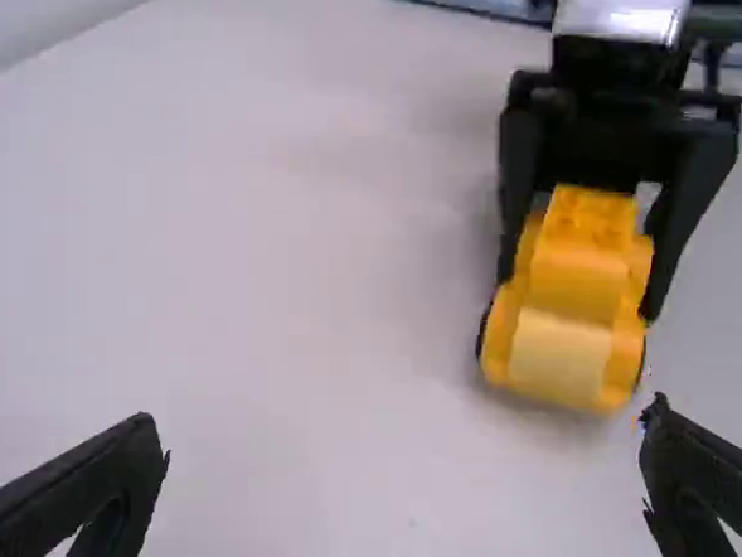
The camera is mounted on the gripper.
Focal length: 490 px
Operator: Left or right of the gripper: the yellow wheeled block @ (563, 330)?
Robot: Right
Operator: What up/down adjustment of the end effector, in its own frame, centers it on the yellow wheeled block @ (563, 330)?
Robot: Down by 1.1 inches
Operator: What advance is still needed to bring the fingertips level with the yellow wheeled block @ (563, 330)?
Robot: About 3.1 inches
